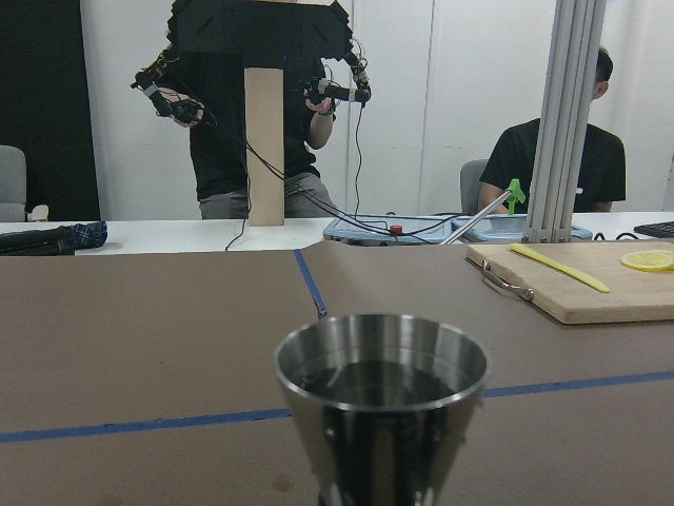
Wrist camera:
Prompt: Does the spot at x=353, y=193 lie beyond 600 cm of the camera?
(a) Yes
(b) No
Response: b

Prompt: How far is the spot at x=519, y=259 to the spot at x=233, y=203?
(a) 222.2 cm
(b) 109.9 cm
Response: b

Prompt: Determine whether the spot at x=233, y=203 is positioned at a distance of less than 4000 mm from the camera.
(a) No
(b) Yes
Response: b

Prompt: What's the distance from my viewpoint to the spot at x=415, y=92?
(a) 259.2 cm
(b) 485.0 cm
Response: a

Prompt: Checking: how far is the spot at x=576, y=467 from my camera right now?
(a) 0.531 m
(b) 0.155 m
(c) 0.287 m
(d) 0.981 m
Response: c

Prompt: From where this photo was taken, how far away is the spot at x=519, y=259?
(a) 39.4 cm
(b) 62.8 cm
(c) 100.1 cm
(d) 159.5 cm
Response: b

